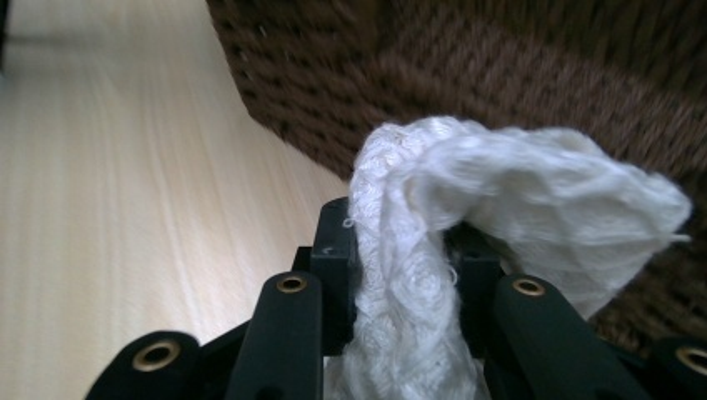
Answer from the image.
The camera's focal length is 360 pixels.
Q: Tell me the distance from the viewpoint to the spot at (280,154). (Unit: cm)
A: 18.3
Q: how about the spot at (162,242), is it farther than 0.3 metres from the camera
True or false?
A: False.
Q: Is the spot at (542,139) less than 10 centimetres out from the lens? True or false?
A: True.
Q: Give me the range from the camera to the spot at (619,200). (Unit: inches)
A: 2.5
